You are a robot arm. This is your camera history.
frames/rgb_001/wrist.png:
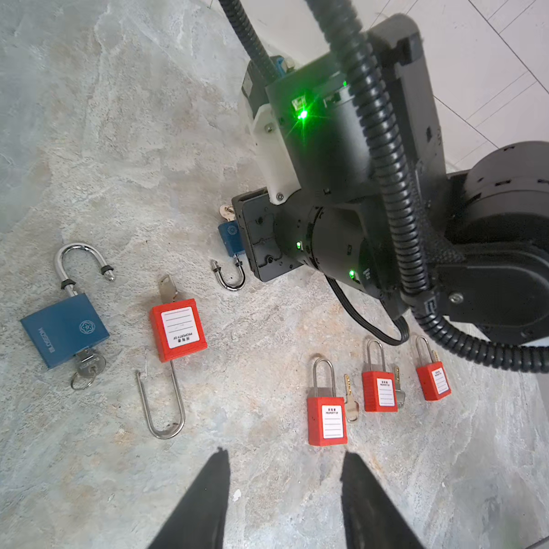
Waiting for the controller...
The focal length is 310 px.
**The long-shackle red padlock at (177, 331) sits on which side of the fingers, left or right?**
left

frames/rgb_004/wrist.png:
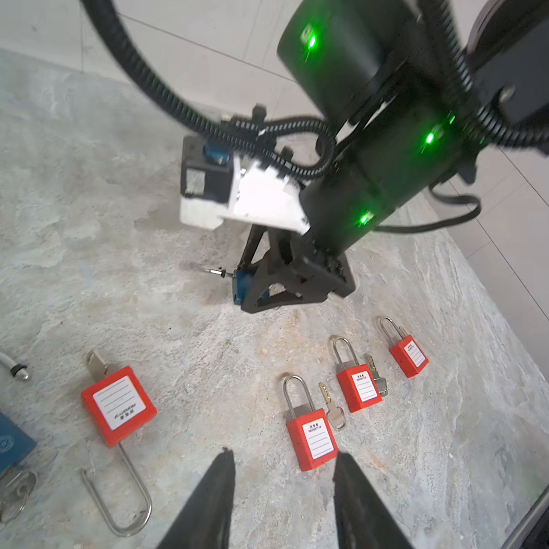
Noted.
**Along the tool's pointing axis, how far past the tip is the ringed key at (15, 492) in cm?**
6.6 cm

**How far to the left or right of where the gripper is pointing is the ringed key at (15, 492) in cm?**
17.6 cm to the left

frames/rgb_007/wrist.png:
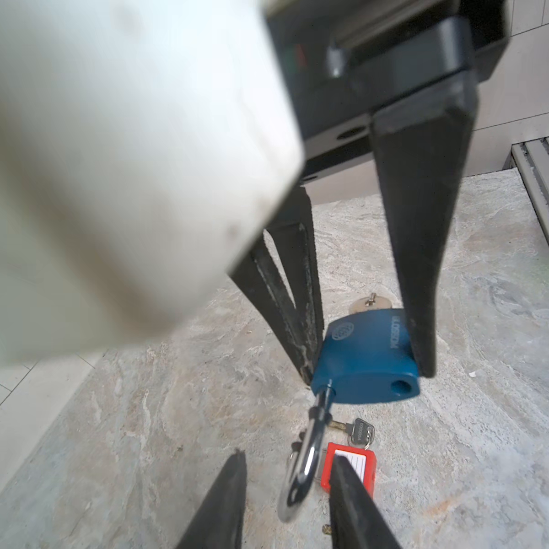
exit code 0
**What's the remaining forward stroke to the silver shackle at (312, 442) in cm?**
0.9 cm

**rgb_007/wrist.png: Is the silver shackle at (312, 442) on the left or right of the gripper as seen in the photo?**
right

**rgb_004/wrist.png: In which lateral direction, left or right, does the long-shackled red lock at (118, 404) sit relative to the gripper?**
left

